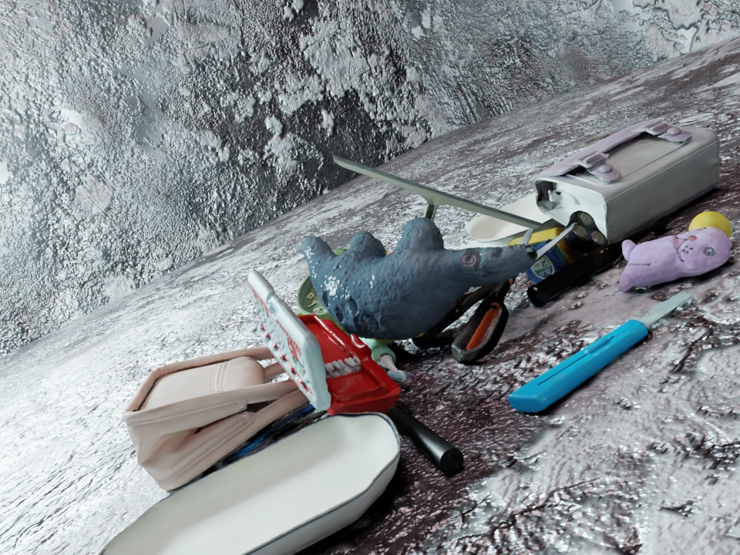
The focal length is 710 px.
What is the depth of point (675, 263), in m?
0.684
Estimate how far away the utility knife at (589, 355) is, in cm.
60.8
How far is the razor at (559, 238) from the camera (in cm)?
90.0
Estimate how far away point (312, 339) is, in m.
0.676
